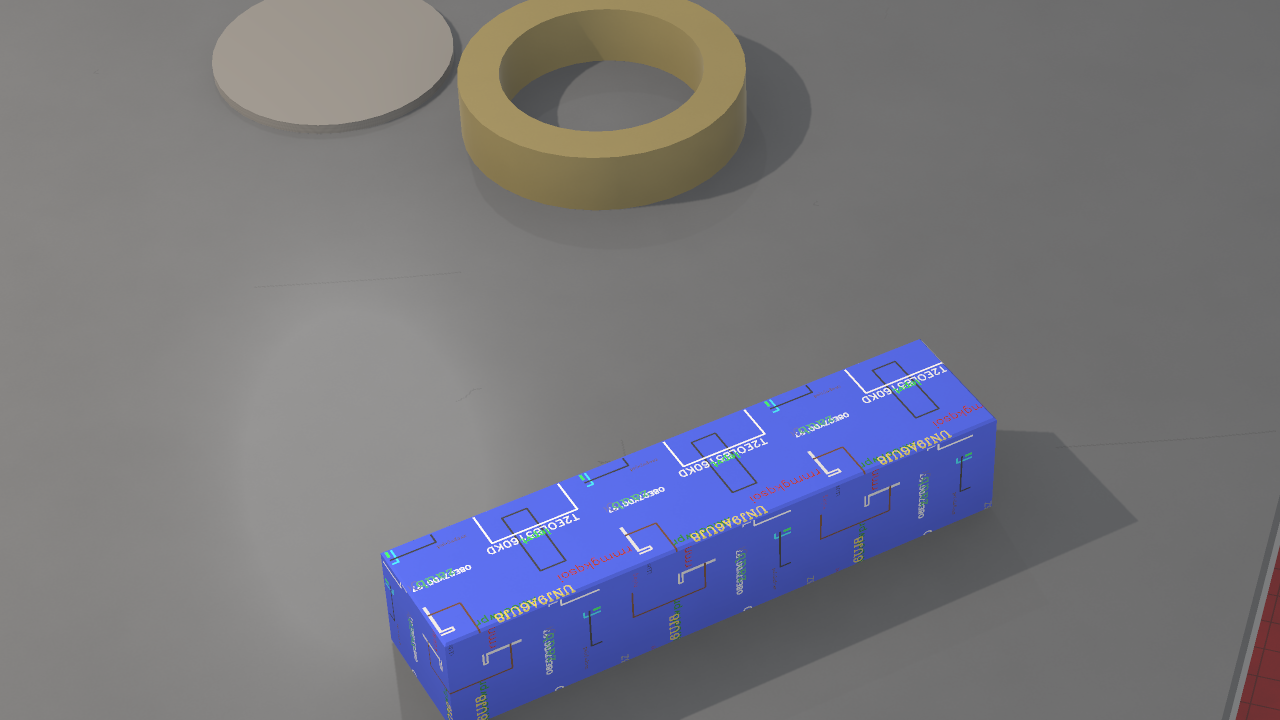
(1) Estimate how far from the lens the coaster @ <332, 62> is. Give it in centimeters.
Solution: 118.1
(2) Estimate how far from the lens the box @ <687, 532> is. Give it in centimeters.
Solution: 93.4
(3) Estimate how far from the lens the spot at pixel <232, 65> is. Give it in centimeters.
Solution: 118.1
(4) Estimate how far from the lens the spot at pixel <350, 620> is. Give it in centimeters.
Solution: 96.6
(5) Estimate how far from the lens the spot at pixel <616, 81> is. Give it in centimeters.
Solution: 117.2
(6) Estimate how far from the lens the spot at pixel <1098, 294> is. Give it in centimeters.
Solution: 107.1
